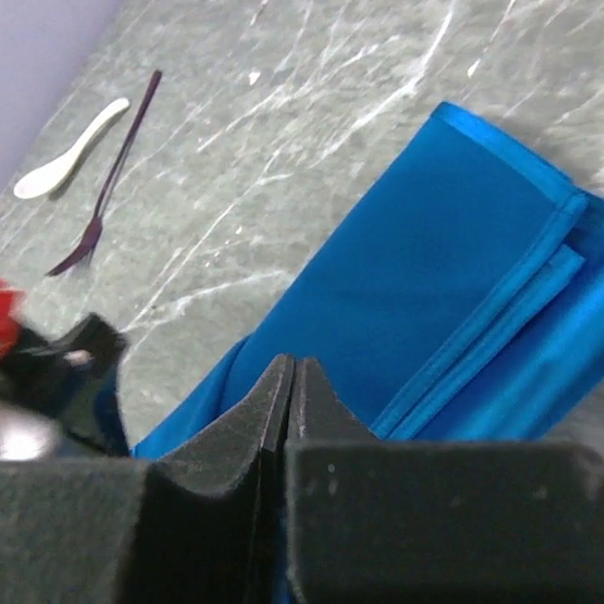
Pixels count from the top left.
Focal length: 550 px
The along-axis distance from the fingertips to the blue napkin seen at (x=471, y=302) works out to 6.4cm.
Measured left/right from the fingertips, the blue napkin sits 6.9cm to the right.
